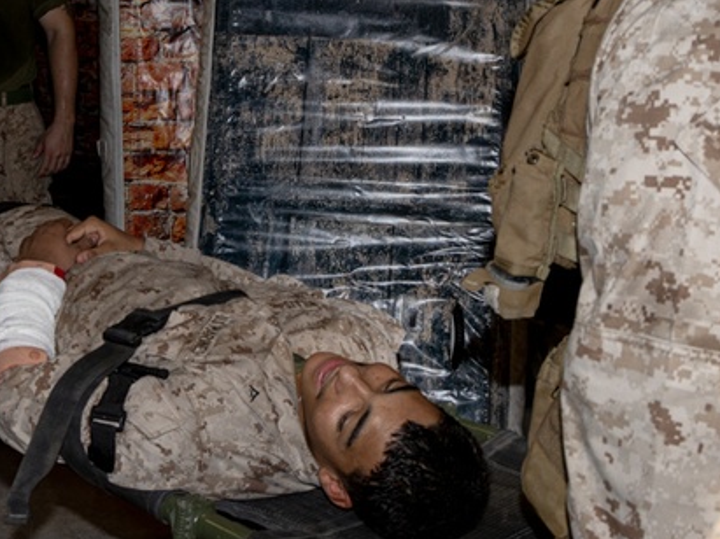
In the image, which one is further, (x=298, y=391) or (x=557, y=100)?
(x=298, y=391)

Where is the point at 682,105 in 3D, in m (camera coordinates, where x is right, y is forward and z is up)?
(0.32, 1.27, 0.17)

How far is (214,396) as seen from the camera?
2257mm

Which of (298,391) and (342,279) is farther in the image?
(342,279)

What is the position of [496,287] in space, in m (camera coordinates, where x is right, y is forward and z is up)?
(0.17, 1.56, -0.02)

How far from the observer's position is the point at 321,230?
312 centimetres

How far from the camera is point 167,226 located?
3862mm

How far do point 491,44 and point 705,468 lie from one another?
6.31 ft

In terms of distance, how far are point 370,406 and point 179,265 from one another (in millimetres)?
722

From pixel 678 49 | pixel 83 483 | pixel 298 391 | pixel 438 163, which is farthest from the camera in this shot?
pixel 83 483

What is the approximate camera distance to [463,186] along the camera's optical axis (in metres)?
3.12

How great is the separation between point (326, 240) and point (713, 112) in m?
1.92

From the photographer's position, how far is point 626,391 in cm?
130

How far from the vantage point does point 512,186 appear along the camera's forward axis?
154cm

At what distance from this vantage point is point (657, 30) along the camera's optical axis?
130 centimetres

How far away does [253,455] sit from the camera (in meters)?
2.26

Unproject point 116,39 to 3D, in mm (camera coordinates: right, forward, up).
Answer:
(-745, 3682, 706)

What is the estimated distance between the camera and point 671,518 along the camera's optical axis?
131 centimetres

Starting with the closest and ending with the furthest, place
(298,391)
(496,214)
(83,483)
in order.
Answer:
1. (496,214)
2. (298,391)
3. (83,483)

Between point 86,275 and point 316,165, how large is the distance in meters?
0.68

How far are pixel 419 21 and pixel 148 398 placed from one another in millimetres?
1311

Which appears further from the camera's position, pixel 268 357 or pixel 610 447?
pixel 268 357

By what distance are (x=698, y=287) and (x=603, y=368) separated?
0.13 meters
